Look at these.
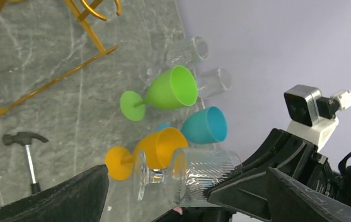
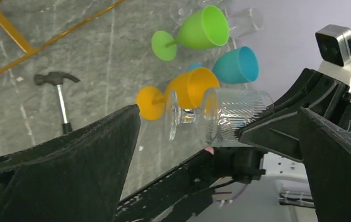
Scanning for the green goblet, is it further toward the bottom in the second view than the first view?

no

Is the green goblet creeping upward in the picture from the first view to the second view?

yes

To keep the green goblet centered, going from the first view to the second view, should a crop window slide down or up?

up

